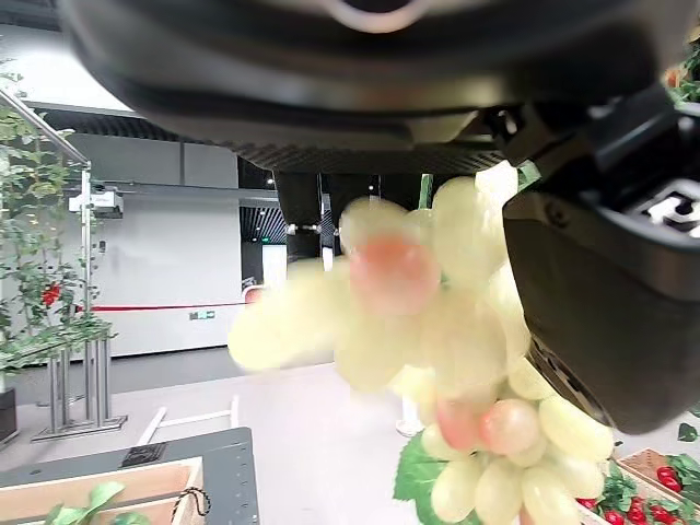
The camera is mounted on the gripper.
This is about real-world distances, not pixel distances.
Going straight from the point at (465, 316) to the point at (365, 210) covers 1.6 inches.
The depth of the point at (365, 210) minus the depth of the point at (527, 260) comes out to 1.0 inches.
The distance between the lens and the point at (559, 268) is 2.5 inches.
The scene depth at the point at (372, 373) is 3.6 inches.
